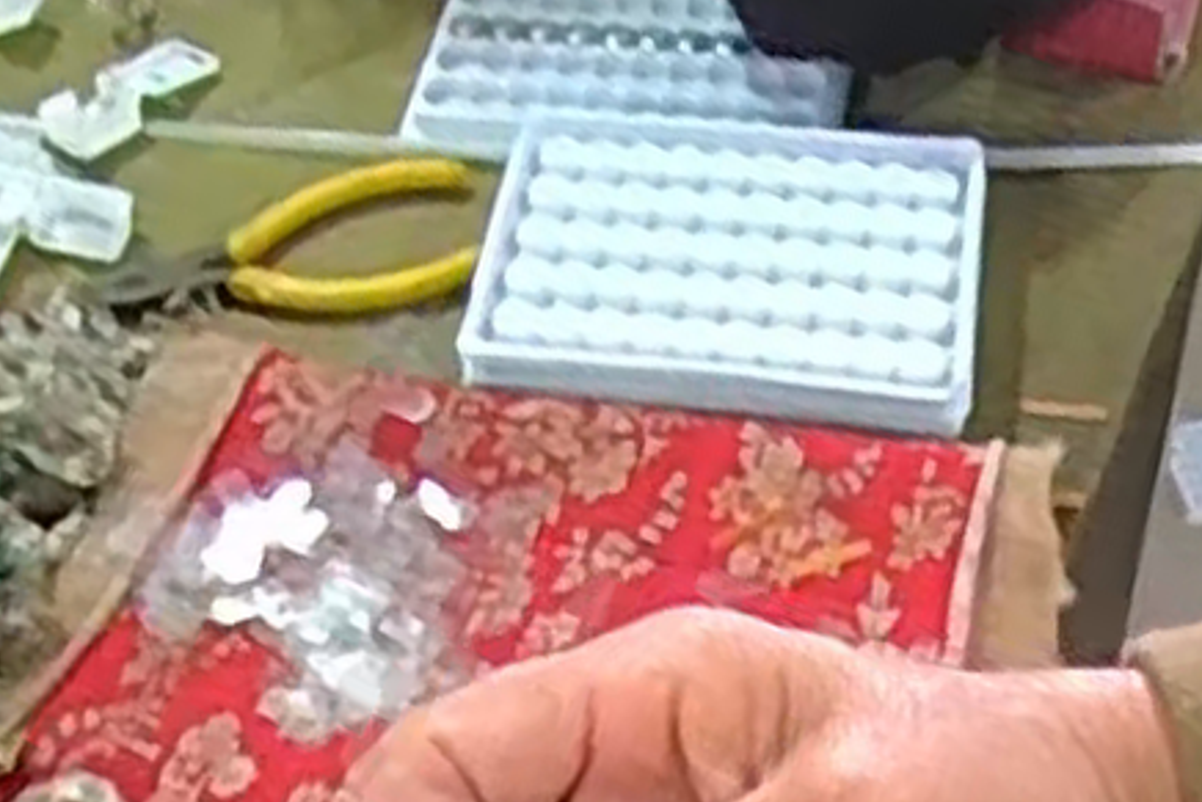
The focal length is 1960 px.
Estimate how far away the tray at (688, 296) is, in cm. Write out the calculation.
Edge pixels: (479, 254), (980, 289)
Real span parallel to the image plane ≈ 13.4 cm
Span in pixels = √((980 − 479)² + (289 − 254)²) = 502 px
Depth = focal length × real span ÷ span in pixels = 1960 × 13.4 ÷ 502 = 52.3 cm
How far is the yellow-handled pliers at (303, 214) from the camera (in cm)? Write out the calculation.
Edge pixels: (112, 303), (470, 246)
Real span parallel to the image plane ≈ 10.2 cm
Span in pixels = √((470 − 112)² + (303 − 246)²) = 363 px
Depth = focal length × real span ÷ span in pixels = 1960 × 10.2 ÷ 363 = 55.1 cm
